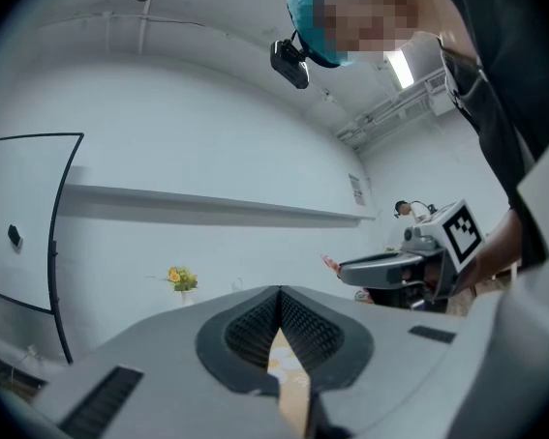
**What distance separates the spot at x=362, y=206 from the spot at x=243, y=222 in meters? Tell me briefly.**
About 1.95 m, straight-line.

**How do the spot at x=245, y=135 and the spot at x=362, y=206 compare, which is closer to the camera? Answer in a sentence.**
That's the spot at x=245, y=135.

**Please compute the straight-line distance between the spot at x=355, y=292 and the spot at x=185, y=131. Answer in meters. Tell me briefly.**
Straight line: 2.61 m.

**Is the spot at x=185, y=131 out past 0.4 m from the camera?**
yes

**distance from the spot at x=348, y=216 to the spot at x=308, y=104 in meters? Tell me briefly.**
roughly 1.68 m

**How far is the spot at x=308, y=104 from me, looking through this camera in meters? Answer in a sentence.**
I'd say 1.72 m.

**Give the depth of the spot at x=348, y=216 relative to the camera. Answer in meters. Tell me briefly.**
Looks like 1.86 m.

